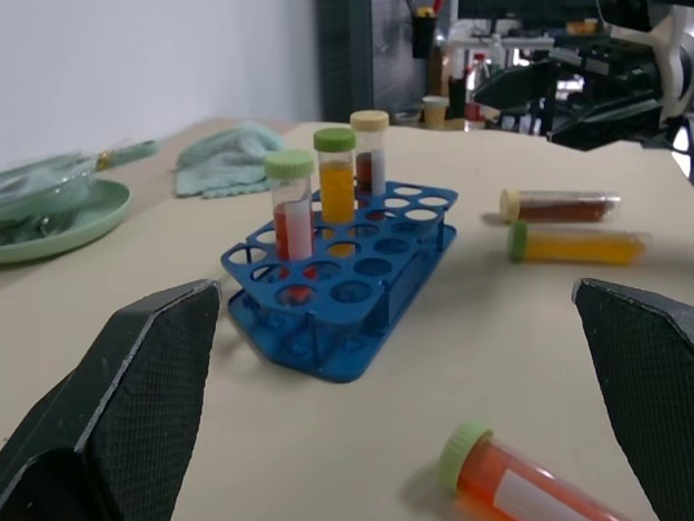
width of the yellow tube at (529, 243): 1.1 inches
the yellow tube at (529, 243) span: 4.4 inches
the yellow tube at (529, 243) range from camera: 17.3 inches
